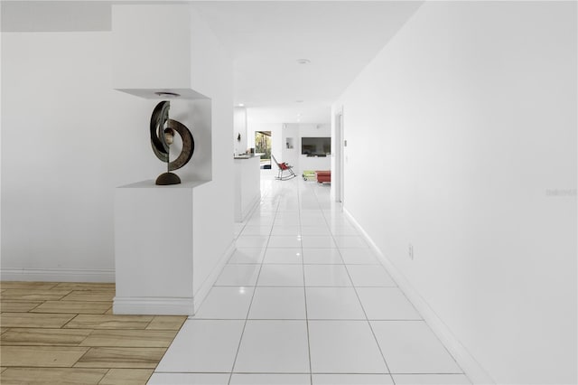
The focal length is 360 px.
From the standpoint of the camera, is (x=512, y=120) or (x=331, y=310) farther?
(x=331, y=310)

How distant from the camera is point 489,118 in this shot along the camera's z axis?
1788mm

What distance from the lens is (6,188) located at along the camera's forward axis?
11.3ft

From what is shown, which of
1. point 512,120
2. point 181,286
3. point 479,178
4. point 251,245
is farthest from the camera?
point 251,245

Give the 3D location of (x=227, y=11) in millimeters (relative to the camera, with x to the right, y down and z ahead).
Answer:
(-496, -1451, 2877)

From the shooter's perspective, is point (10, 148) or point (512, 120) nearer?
point (512, 120)

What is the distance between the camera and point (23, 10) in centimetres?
282

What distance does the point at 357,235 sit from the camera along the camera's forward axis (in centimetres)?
528

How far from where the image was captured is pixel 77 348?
230cm

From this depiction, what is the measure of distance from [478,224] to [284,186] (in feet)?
33.1

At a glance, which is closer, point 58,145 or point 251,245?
point 58,145

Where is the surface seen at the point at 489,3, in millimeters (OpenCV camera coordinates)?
(996, -942, 1788)

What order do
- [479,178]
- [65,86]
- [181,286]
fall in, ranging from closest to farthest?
[479,178] → [181,286] → [65,86]

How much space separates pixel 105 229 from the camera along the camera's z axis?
3.43 m

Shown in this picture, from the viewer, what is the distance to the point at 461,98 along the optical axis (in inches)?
82.0

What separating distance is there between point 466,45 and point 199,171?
2.32 meters

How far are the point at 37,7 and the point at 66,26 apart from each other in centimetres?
40

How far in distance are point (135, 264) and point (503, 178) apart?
255cm

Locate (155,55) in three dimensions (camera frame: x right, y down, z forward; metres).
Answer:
(-1.00, -1.03, 2.69)

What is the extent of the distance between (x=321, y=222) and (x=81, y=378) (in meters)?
4.53

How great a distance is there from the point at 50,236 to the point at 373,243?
3480 millimetres

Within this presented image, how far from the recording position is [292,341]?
235cm

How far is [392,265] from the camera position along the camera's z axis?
3562mm
